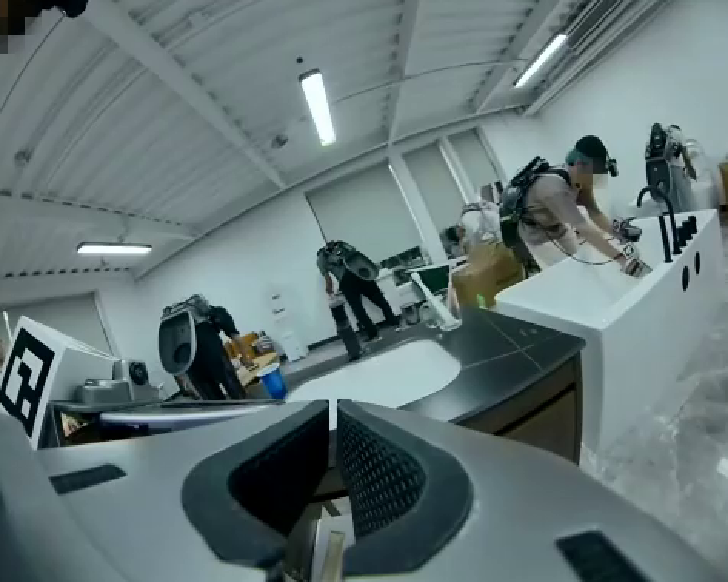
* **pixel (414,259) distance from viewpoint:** 3.97 metres.
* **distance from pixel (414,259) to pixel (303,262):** 1.88 metres.
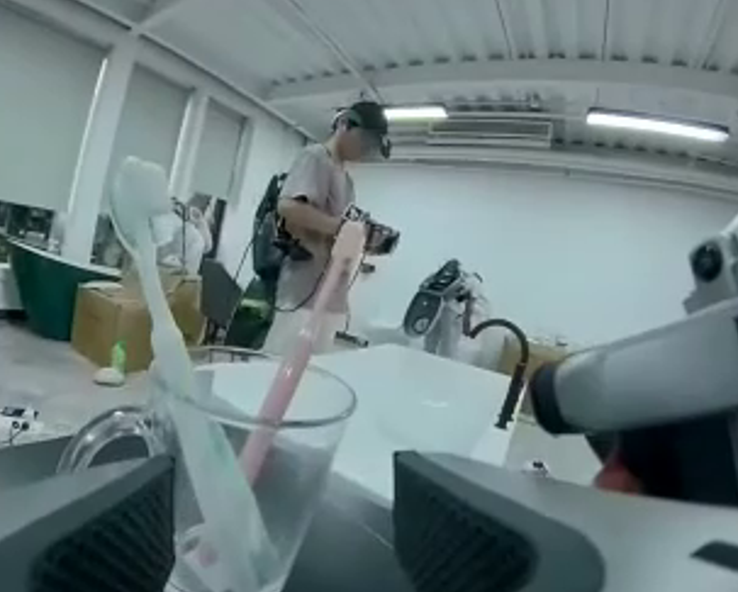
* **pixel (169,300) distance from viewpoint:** 2.15 metres.
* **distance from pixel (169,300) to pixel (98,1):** 2.55 metres.
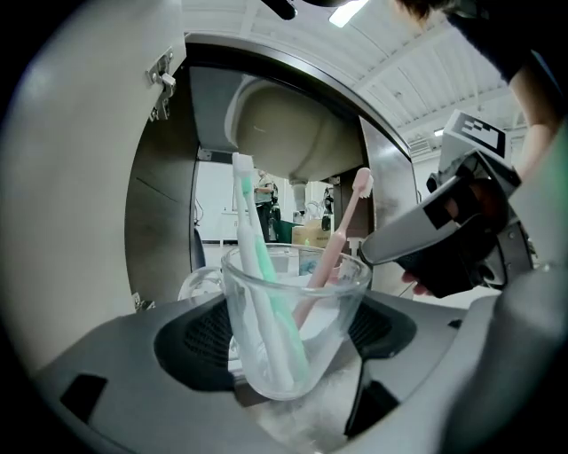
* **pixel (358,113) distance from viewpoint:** 0.23 metres.
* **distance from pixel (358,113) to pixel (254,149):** 0.29 metres.
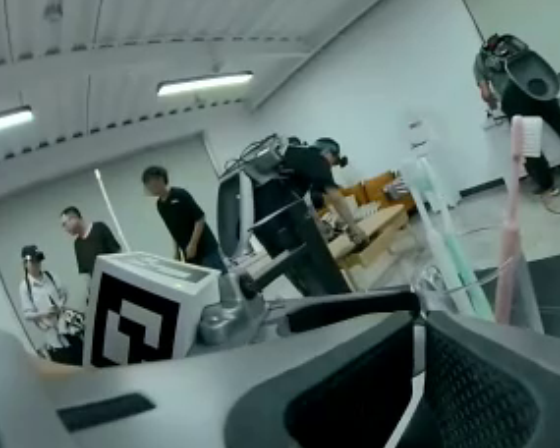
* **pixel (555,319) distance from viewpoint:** 0.18 metres.
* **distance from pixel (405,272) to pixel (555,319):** 2.23 metres.
